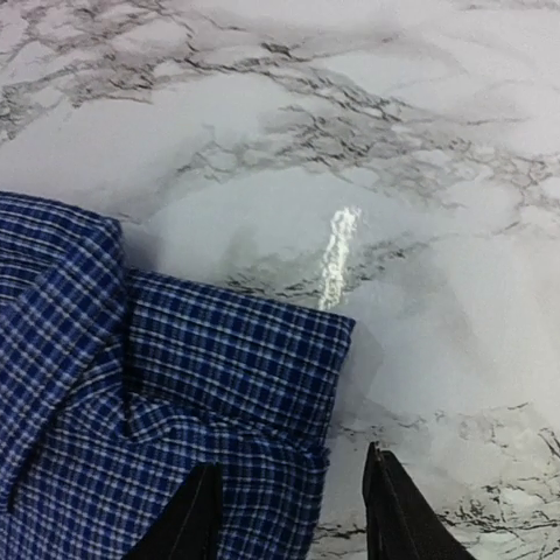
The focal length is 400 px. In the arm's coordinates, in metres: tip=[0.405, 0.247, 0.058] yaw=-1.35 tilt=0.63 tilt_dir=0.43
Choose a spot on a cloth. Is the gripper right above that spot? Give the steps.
Cloth: pixel (84, 378)
Spot straight below the gripper: (293, 458)
Gap right in the picture: about -0.065 m
Gap up in the picture: about 0.024 m
Picture right, in the arm's axes = (cos(yaw), sin(yaw)) = (cos(-1.35), sin(-1.35)) = (0.219, -0.976)
Picture up, in the arm's axes = (-sin(yaw), cos(yaw)) = (0.976, 0.219)
Move = gap right * picture right + gap up * picture up = -0.065 * (0.219, -0.976) + 0.024 * (0.976, 0.219) = (0.009, 0.069) m
New position = tip + move = (0.405, 0.247) + (0.009, 0.069) = (0.414, 0.316) m
Distance to move = sqrt(0.009^2 + 0.069^2) = 0.070 m
Lined up (within 0.02 m)? 0.070 >= 0.02, so no
